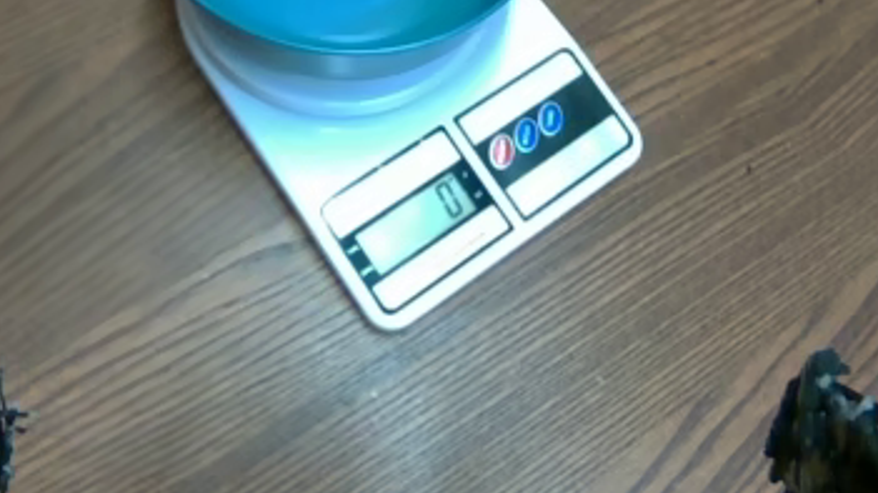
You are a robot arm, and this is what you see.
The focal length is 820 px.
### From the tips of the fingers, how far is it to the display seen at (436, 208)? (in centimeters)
25.7 cm

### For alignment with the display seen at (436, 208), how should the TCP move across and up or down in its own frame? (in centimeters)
1.4 cm to the right, 11.4 cm down

